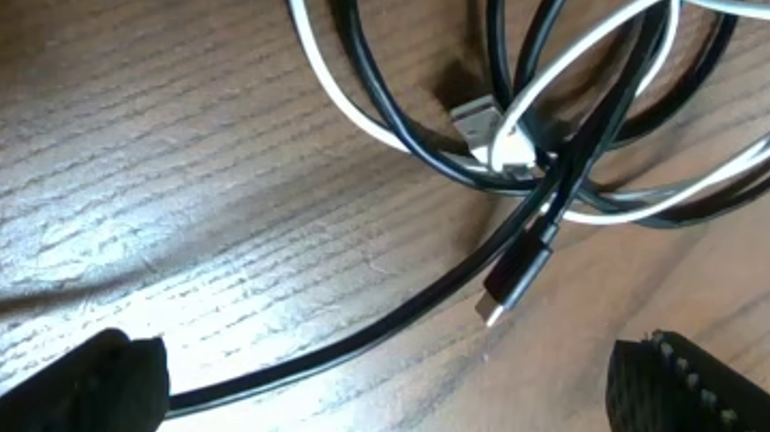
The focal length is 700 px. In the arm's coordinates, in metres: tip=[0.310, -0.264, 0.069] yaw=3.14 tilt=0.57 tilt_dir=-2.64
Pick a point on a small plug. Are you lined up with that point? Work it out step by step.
Small plug: pixel (518, 268)
Going straight down, the gripper lands at: (226, 214)
Gap right in the image ≈ 0.072 m
Gap up in the image ≈ -0.020 m
Image right, in the arm's axes = (cos(yaw), sin(yaw)) = (cos(3.14), sin(3.14)) = (-1.000, 0.002)
Image up, in the arm's axes = (-sin(yaw), cos(yaw)) = (-0.002, -1.000)
Move = gap right · image right + gap up · image up = 0.072 · (-1.000, 0.002) + (-0.020) · (-0.002, -1.000) = (-0.072, 0.020) m
Target = tip + move = (0.310, -0.264) + (-0.072, 0.020) = (0.238, -0.244) m
Length of the move = √((-0.072)² + 0.020²) = 0.075 m
Lined up (within 0.02 m)? 0.075 ≥ 0.02, so no
